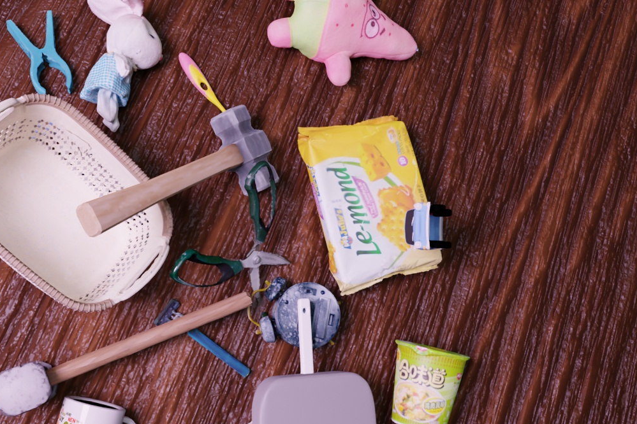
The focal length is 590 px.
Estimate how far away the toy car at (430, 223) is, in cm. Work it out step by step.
Opposite edges: (427, 202), (427, 249)
Real span parallel to the image plane ≈ 6.0 cm
Span in pixels = 249 - 202 = 47 px
Depth = focal length × real span / span in pixels = 590 × 6.0 / 47 = 75.3 cm
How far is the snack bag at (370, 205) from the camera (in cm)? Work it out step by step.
Opposite edges: (340, 125), (381, 281)
Real span parallel to the image plane ≈ 23.1 cm
Span in pixels = √((381 - 340)² + (281 - 125)²) = 161 px
Depth = focal length × real span / span in pixels = 590 × 23.1 / 161 = 84.7 cm
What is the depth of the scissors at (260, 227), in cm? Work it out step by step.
Opposite edges: (271, 166), (176, 282)
Real span parallel to the image plane ≈ 19.4 cm
Span in pixels = √((271 - 176)² + (282 - 166)²) = 150 px
Depth = focal length × real span / span in pixels = 590 × 19.4 / 150 = 76.3 cm
